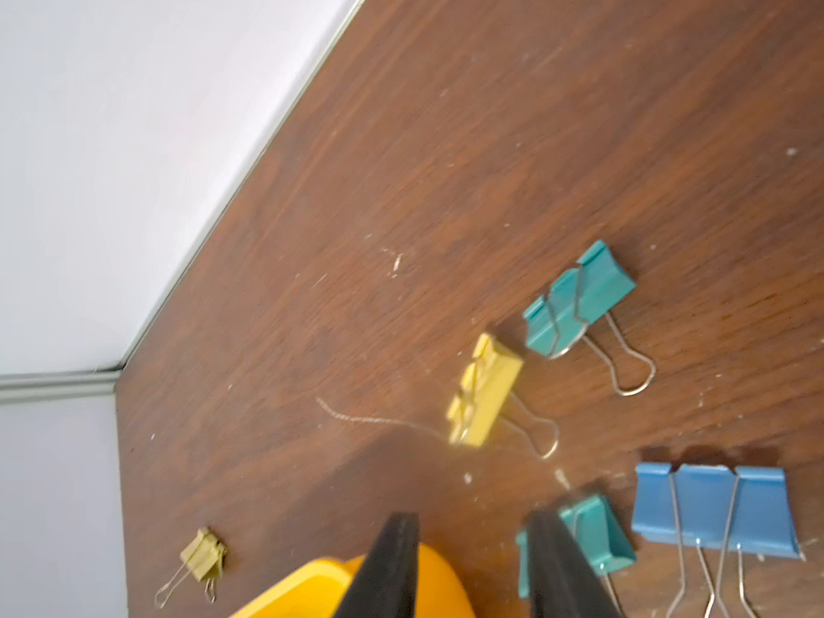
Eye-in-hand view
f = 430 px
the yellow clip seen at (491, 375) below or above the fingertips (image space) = above
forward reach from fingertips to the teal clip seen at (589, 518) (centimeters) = 6
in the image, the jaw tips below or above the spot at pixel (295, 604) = above
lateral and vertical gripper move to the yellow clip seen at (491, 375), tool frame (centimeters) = right 2 / down 4
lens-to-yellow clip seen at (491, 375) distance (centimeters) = 21
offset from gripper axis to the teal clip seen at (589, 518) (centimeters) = right 6 / down 8
